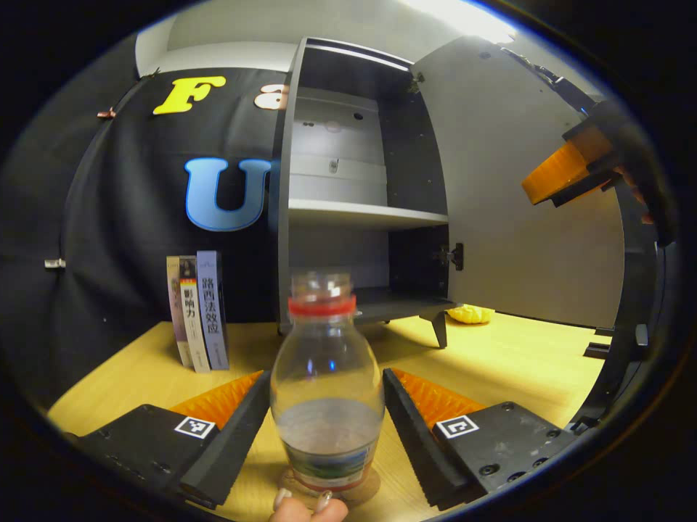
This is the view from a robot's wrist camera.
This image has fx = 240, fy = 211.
What's the camera's distance to the spot at pixel x=454, y=177?
approx. 45.7 centimetres

What's the camera's distance to the spot at pixel x=411, y=287?
approx. 61.2 centimetres

What's the camera's distance to the spot at pixel x=480, y=241?
approx. 40.9 centimetres

What's the camera's distance to the spot at pixel x=358, y=117?
approx. 68.4 centimetres

What's the camera's distance to the spot at pixel x=339, y=110?
approx. 66.0 centimetres

What's the camera's distance to the spot at pixel x=483, y=316?
approx. 65.8 centimetres

Depth reading at the spot at pixel x=501, y=268?
approx. 36.4 centimetres

Could you tell me how far apart the spot at pixel x=411, y=287 and the spot at pixel x=480, y=241 really are?
approx. 25.6 centimetres

